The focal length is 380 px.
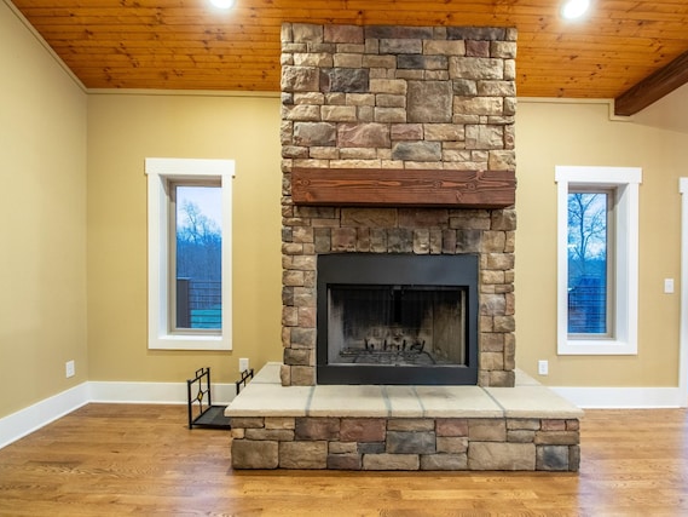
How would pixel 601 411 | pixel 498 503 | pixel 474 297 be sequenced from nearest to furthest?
pixel 498 503
pixel 474 297
pixel 601 411

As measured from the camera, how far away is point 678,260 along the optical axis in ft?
10.1

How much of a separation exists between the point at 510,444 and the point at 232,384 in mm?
2149

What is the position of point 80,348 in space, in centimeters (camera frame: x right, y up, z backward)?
(-212, -72, -319)

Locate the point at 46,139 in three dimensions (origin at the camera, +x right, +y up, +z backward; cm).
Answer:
(-215, 86, -287)

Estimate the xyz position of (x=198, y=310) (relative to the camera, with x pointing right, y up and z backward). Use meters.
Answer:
(-1.26, -0.45, -3.41)

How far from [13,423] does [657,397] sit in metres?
4.76

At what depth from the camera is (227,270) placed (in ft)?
10.5

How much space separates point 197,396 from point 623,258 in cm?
365

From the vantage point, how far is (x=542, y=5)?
93.2 inches

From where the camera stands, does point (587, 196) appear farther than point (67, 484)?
Yes

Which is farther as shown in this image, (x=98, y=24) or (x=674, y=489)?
(x=98, y=24)

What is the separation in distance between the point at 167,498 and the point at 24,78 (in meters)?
2.83

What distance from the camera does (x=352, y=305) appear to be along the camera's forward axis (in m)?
2.77

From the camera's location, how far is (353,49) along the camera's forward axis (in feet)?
8.17

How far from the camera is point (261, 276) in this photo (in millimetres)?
3218

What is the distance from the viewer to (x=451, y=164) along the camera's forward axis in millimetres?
2454

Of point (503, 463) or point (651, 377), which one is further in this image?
point (651, 377)

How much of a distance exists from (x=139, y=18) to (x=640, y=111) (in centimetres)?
385

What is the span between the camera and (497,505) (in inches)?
72.3

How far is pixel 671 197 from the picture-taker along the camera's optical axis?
309 cm

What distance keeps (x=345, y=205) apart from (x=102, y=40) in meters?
2.13

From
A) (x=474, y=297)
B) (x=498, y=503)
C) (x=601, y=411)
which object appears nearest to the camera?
(x=498, y=503)
